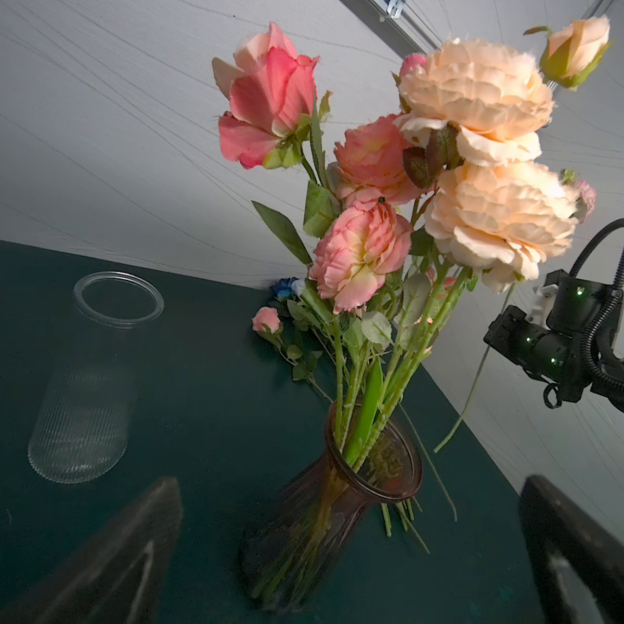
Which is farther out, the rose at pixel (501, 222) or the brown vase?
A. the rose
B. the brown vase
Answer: B
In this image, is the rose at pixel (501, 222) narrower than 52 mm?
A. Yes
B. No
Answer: B
